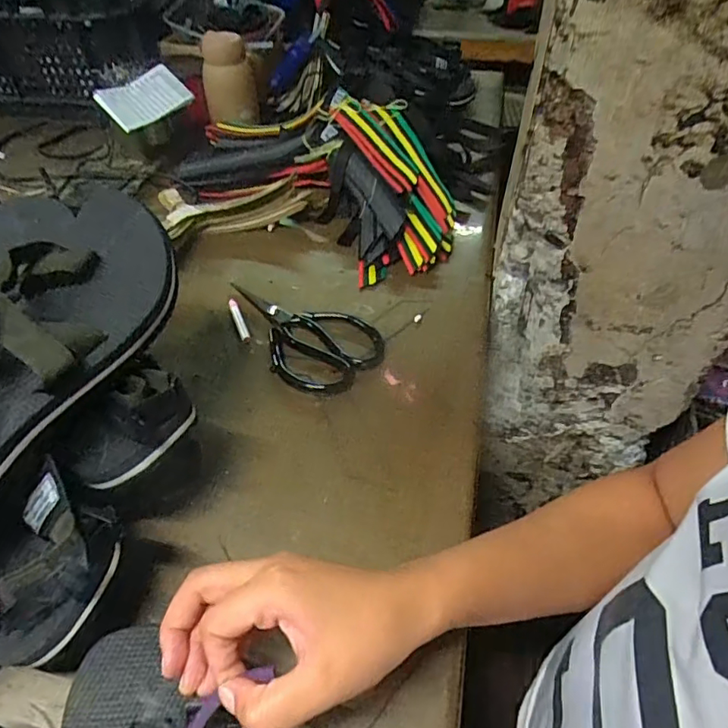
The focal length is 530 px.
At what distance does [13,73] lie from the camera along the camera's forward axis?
84.9 centimetres

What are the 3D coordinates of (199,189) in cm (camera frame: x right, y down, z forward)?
(-21.9, -23.2, 70.9)

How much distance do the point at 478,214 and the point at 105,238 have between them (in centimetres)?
45.9

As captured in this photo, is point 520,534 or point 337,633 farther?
point 520,534

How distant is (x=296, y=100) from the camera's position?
0.871 m

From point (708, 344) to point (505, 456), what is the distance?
0.866 feet

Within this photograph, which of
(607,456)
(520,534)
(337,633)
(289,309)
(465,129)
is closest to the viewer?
(337,633)

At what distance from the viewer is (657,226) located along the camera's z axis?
16.00 inches

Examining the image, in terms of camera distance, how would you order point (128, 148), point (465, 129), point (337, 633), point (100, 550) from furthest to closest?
point (465, 129), point (128, 148), point (100, 550), point (337, 633)

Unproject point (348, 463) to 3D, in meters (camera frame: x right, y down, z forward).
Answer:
(-0.012, 0.079, 0.422)

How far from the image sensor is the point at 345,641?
0.246 m

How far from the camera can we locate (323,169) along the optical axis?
68.2cm

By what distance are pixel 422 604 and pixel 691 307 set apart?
0.351 meters

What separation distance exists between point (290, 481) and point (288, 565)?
14.5 cm

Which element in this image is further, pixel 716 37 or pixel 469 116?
pixel 469 116

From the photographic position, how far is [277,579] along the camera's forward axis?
25.8 centimetres

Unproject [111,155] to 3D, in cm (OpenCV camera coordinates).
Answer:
(-35.9, -29.7, 75.7)

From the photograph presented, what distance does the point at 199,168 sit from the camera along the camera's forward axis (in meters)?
0.696

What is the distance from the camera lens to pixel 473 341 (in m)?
0.518

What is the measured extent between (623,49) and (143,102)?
58.9cm

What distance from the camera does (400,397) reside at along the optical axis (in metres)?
0.467

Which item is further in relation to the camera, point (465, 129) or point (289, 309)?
point (465, 129)

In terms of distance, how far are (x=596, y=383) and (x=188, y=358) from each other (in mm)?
401
